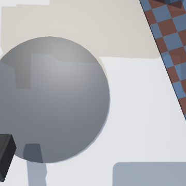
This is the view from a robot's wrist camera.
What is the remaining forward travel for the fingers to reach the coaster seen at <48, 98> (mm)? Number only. 38
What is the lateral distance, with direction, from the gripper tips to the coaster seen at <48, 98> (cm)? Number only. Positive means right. -4.2
